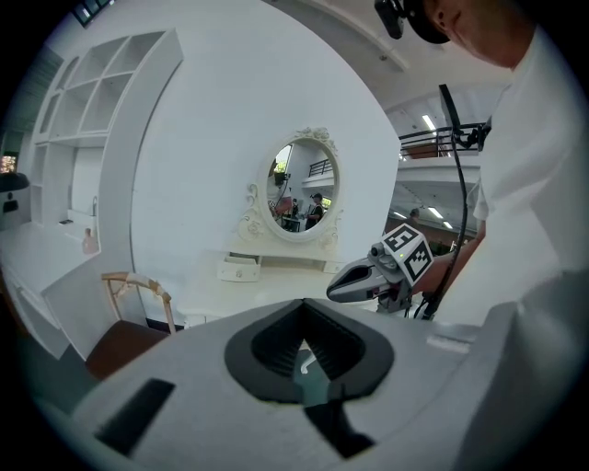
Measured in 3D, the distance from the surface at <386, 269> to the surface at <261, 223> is 26 inches.
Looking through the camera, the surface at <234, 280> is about 21 inches away.
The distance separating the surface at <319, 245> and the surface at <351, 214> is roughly 14 inches.
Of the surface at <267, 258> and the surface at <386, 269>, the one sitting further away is the surface at <267, 258>.
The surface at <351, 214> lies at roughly 41 inches from the camera.
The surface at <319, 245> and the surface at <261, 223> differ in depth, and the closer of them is the surface at <261, 223>.
